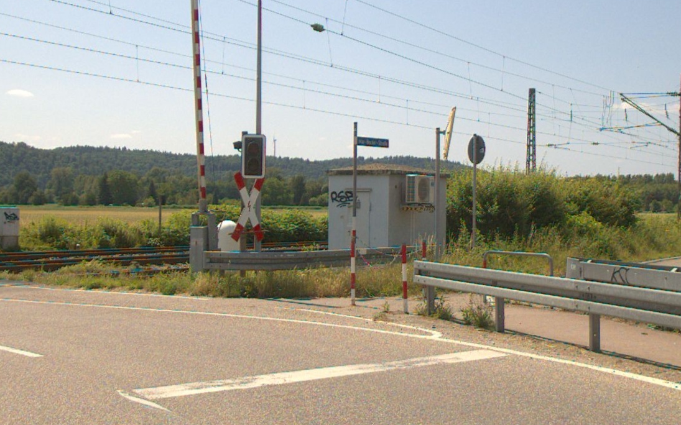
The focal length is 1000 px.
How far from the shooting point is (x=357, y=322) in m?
13.3

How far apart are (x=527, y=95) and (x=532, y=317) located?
65041 mm

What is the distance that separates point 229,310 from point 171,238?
94.9 ft

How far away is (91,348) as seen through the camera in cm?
1092

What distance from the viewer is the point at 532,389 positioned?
8.25 metres

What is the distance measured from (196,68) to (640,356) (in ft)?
38.4

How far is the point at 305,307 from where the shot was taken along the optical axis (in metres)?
15.7

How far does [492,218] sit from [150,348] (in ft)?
53.0

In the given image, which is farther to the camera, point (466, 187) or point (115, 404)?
point (466, 187)

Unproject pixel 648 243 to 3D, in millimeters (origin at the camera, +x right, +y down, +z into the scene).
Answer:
(10991, 1070, 35554)

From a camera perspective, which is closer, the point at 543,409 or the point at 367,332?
the point at 543,409

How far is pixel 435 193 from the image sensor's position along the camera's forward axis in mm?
24457

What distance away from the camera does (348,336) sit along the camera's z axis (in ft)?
38.8

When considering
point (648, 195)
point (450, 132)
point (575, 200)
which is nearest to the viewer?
point (450, 132)

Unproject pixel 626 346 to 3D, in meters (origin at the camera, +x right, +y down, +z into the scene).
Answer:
(3.04, 1.36, 10.63)

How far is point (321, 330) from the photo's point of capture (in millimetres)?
12441

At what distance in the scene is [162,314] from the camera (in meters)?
14.9

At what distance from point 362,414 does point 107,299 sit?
1091 centimetres

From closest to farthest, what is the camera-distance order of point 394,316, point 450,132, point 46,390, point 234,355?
point 46,390
point 234,355
point 394,316
point 450,132

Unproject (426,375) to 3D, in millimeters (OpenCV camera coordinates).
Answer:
(770, 1386, 8964)

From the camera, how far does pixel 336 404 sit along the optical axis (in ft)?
25.2

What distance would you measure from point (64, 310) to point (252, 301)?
327cm

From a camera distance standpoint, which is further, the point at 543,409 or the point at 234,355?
the point at 234,355
